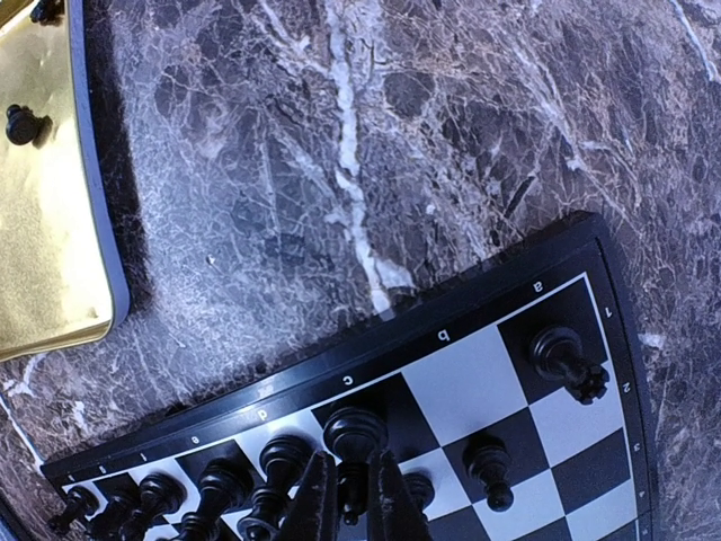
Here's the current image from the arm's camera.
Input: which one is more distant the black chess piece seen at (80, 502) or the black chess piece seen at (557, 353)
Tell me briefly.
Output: I'd go with the black chess piece seen at (80, 502).
